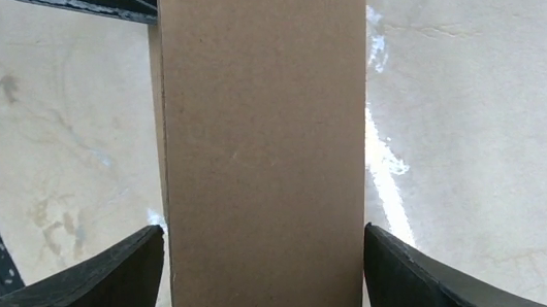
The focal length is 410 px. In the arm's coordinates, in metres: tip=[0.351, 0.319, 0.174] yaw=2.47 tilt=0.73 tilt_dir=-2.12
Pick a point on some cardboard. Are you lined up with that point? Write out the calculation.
Cardboard: at (262, 12)
Going straight down, the gripper lands at: (261, 233)
Error right in the image ≈ 0.004 m
Error up in the image ≈ 0.070 m
Image right, in the arm's axes = (cos(yaw), sin(yaw)) = (cos(2.47), sin(2.47)) = (-0.783, 0.622)
Image up, in the arm's axes = (-sin(yaw), cos(yaw)) = (-0.622, -0.783)
Move = error right × image right + error up × image up = 0.004 × (-0.783, 0.622) + 0.070 × (-0.622, -0.783) = (-0.047, -0.052) m
Goal = tip + move = (0.351, 0.319) + (-0.047, -0.052) = (0.304, 0.267) m
Length of the move = √((-0.047)² + (-0.052)²) = 0.070 m
Lined up (within 0.02 m)? 0.070 ≥ 0.02, so no
